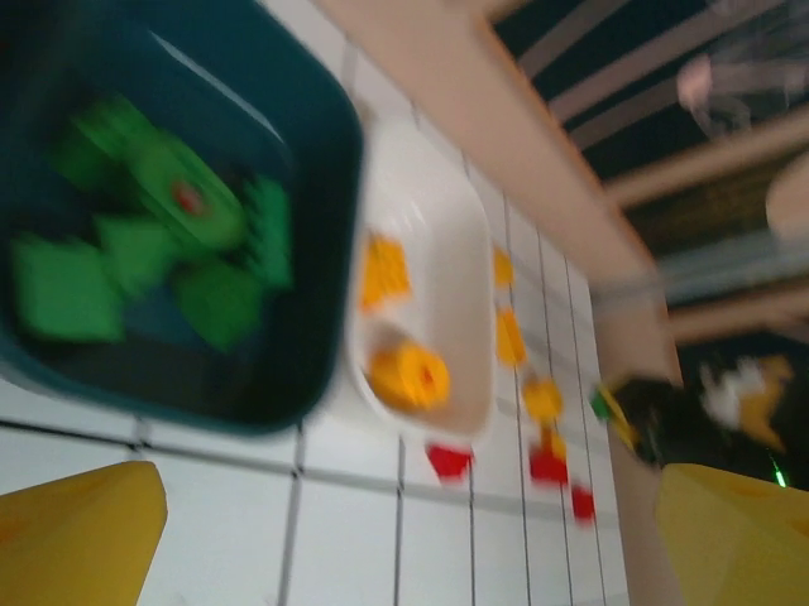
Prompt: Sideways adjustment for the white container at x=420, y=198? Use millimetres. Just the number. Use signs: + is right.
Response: 13

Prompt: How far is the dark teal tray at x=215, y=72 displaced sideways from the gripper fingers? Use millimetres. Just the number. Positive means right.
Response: -124

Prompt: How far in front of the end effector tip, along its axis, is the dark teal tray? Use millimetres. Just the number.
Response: 284

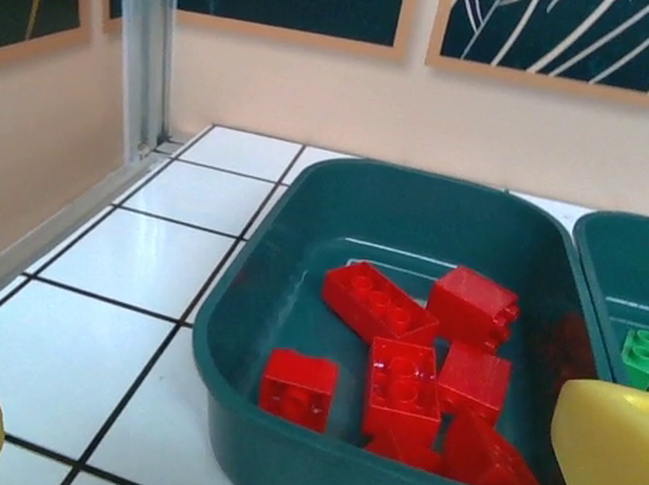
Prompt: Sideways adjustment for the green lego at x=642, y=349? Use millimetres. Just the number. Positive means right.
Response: 182

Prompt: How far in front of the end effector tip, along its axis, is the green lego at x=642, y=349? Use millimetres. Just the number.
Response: 145

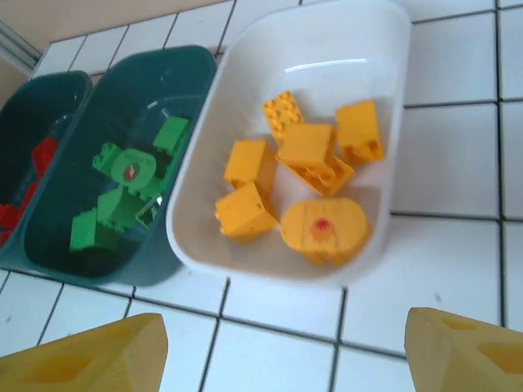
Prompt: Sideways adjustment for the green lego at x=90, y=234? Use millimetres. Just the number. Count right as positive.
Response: -181

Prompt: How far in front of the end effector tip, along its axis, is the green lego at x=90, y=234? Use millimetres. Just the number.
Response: 219

